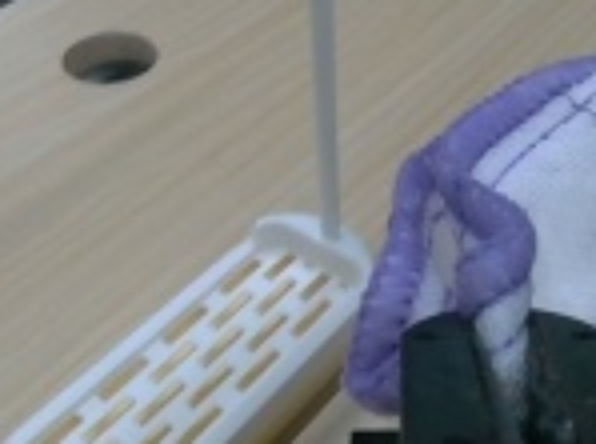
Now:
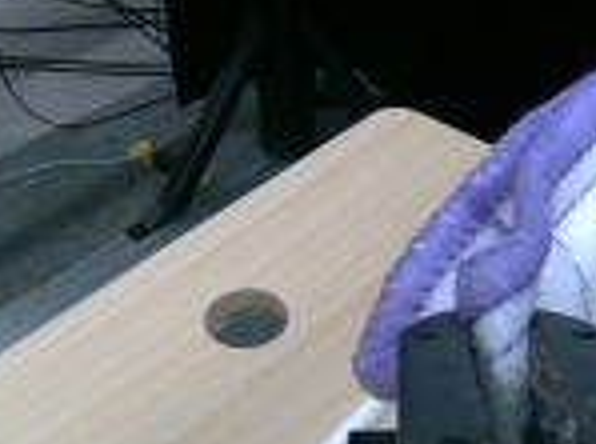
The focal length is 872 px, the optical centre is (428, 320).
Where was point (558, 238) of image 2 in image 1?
moved
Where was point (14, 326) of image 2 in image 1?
out of view
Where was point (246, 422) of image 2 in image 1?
[104, 149]
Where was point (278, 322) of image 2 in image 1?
[147, 67]
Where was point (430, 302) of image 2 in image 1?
moved
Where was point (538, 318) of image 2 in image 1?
moved
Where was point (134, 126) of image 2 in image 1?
hidden
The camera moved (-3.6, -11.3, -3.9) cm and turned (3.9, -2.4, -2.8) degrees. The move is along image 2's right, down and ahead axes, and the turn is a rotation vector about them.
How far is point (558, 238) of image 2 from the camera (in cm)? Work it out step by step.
Match in image 1: it moved, so can't triangulate
Depth ≈ 11.5 cm
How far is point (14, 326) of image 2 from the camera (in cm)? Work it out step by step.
Match in image 1: out of view, so can't triangulate
Depth ≈ 131.5 cm
